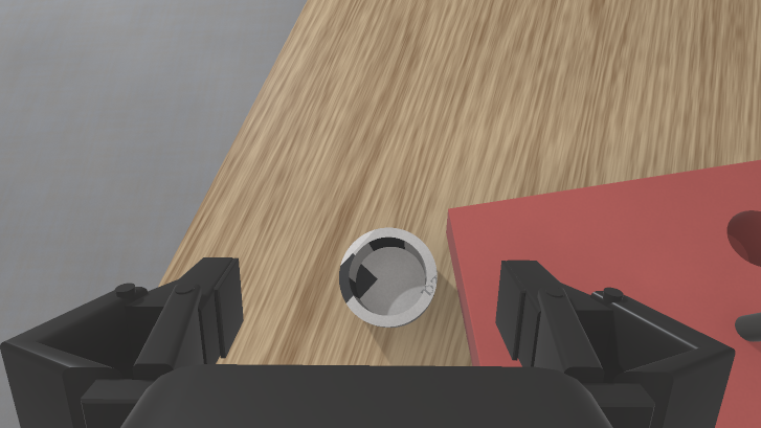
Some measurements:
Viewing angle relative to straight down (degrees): 20
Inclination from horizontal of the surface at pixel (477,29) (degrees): 0
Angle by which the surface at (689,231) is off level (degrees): 0
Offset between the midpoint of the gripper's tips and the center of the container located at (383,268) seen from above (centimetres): 1.2
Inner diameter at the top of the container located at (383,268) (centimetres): 3.1
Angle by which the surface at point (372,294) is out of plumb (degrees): 90
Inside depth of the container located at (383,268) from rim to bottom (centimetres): 1.2
